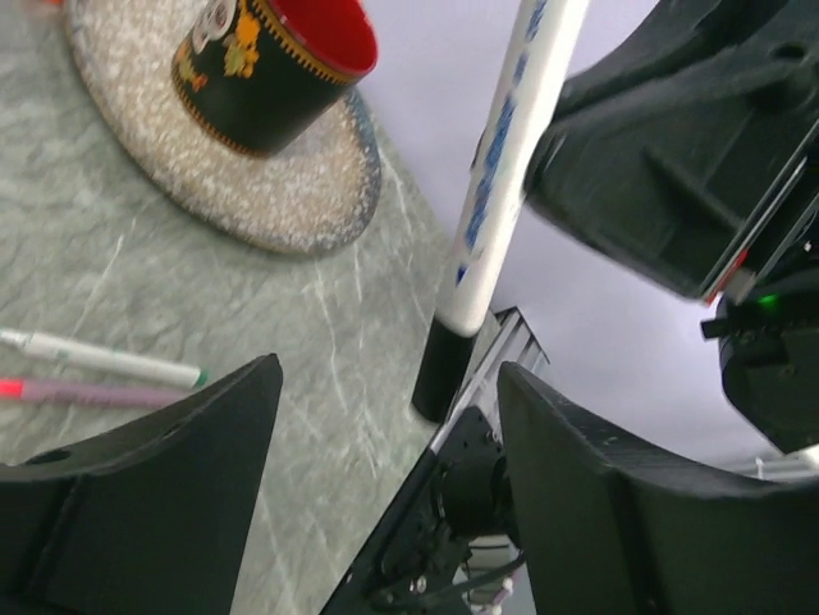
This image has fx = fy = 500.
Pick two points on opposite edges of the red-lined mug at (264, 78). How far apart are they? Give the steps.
Actual size ~ 13.6 cm
Edges: (173, 78), (362, 78)
Apparent size = 362 - 173 = 189 px
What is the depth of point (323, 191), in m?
0.442
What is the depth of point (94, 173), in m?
0.304
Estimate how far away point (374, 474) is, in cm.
39.1
